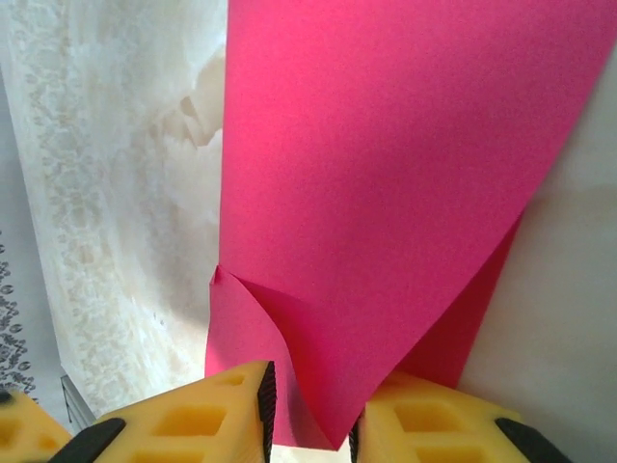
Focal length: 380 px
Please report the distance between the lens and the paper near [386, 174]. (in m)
Maybe 0.084 m.
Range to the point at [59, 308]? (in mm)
Approximately 475 mm.
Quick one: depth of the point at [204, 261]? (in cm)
The depth is 15.9 cm.
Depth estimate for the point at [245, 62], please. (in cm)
It's roughly 11.1 cm from the lens.
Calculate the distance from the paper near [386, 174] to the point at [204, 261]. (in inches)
They're about 3.9 in apart.
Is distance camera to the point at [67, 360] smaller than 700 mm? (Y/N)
Y
